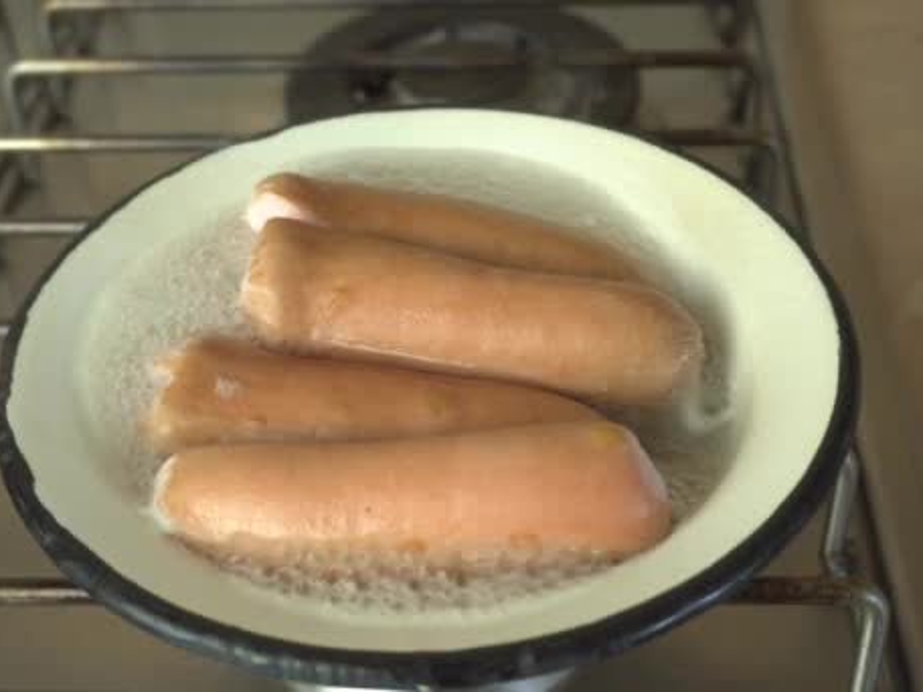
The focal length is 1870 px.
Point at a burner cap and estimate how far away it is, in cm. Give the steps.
Position in the image: (468, 83)
Opposite edges: (298, 71), (634, 71)
Apparent size = 634 - 298 = 336 px
True size ≈ 10.6 cm
Distance = focal length * true size / apparent size = 1870 * 10.6 / 336 = 59.0 cm
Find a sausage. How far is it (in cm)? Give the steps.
Position in the image: (420, 494)
Opposite edges: (152, 498), (662, 490)
Apparent size = sqrt((662 - 152)^2 + (498 - 490)^2) = 510 px
True size ≈ 10.5 cm
Distance = focal length * true size / apparent size = 1870 * 10.5 / 510 = 38.5 cm
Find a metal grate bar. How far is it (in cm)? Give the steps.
Position in the image: (300, 61)
Opposite edges: (3, 79), (743, 55)
Apparent size = sqrt((743 - 3)^2 + (79 - 55)^2) = 740 px
True size ≈ 22.3 cm
Distance = focal length * true size / apparent size = 1870 * 22.3 / 740 = 56.4 cm
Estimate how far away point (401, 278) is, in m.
0.412
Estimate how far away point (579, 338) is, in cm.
40.7
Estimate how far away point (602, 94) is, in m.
0.584
